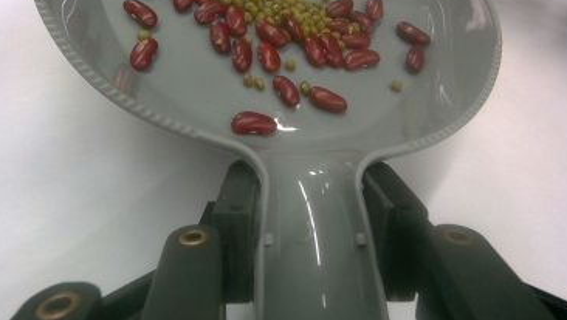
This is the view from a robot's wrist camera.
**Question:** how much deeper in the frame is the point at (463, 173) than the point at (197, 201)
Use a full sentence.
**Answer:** Along the optical axis, the point at (463, 173) is offset behind the point at (197, 201) by 47 mm.

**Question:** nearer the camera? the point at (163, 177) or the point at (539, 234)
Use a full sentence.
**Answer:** Of the two, the point at (163, 177) and the point at (539, 234), the one nearest the camera is the point at (163, 177).

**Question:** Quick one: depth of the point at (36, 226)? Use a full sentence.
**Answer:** In this image, the depth of the point at (36, 226) is roughly 138 mm.

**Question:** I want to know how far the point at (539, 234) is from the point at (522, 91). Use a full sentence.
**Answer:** In the real scene, the point at (539, 234) and the point at (522, 91) are separated by 124 mm, point to point.

